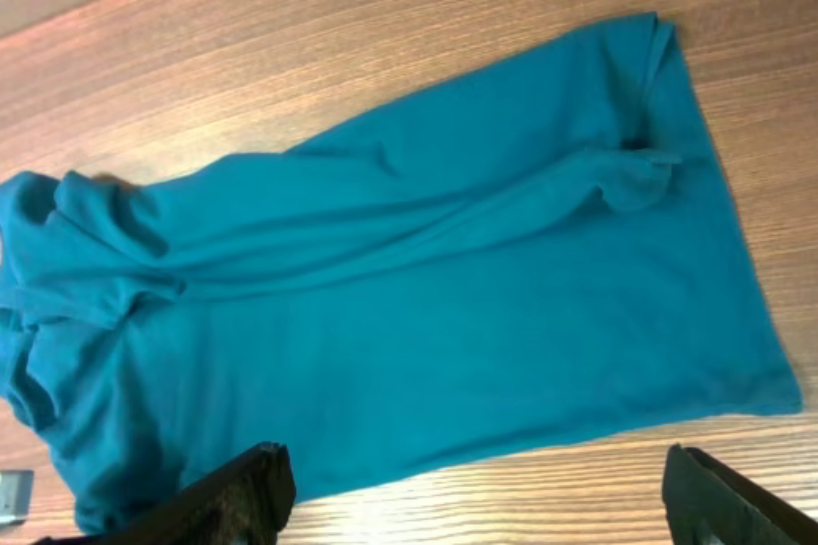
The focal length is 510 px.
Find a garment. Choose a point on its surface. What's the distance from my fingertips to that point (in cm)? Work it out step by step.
Where the fingertips would meet: at (475, 469), depth ≈ 9.5 cm
Garment: at (442, 290), depth ≈ 42.7 cm
Ahead = object depth - fingertip depth = 42.7 - 9.5 = 33.2 cm
Right of the fingertips ≈ -2.9 cm
Down from the fingertips ≈ -2.8 cm
Straight-line distance = √(ahead² + right² + down²) = √(33.2² + (-2.9)² + (-2.8)²) = 33.4 cm
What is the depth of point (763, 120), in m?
0.373
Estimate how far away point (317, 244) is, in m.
0.445
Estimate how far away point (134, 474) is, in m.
0.480
